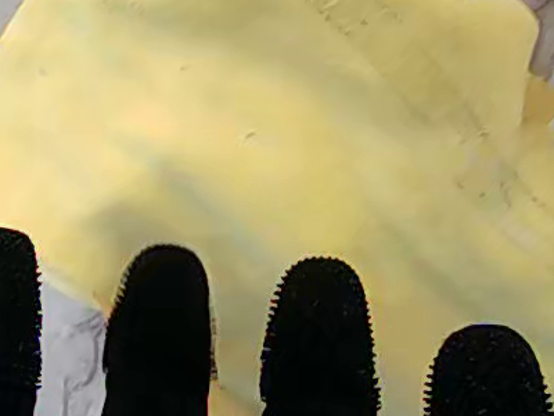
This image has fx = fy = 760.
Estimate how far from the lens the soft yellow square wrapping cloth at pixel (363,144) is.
15.7 centimeters
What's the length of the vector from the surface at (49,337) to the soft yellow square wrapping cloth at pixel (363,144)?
11.6 centimeters
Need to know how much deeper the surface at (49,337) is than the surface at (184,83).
6.0 centimeters
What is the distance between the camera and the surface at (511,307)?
17.1 centimeters
